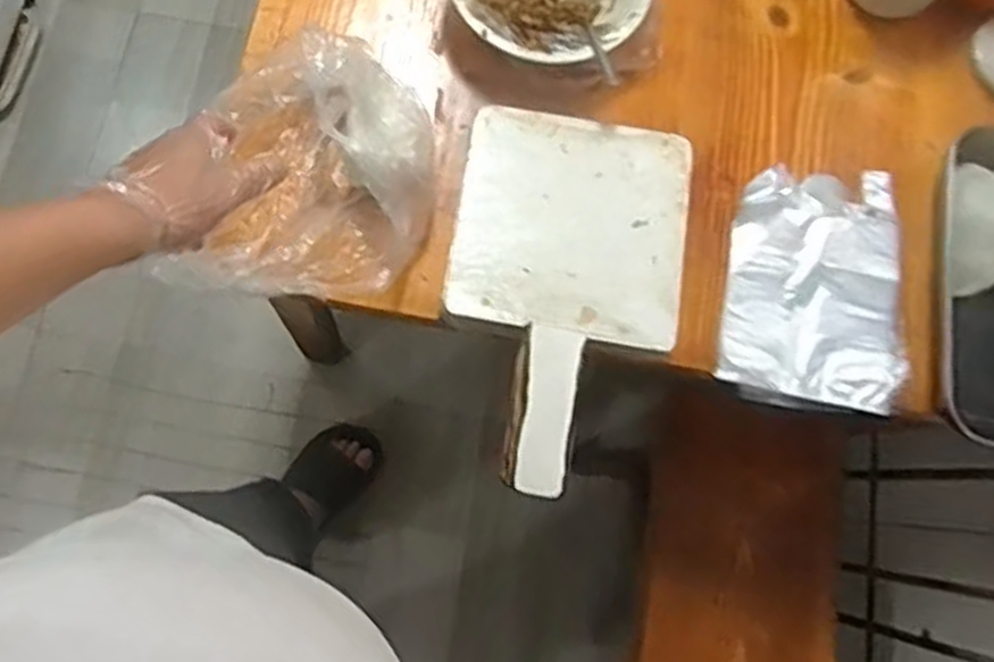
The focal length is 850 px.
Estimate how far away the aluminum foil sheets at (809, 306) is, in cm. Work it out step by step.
Edge pixels: (812, 174), (814, 407)
Real size ≈ 18.9 cm
Size in the image = sqrt((814 - 812)^2 + (407 - 174)^2) = 233 px
Distance from the camera = focal length * real size / size in the image = 850 * 18.9 / 233 = 68.9 cm
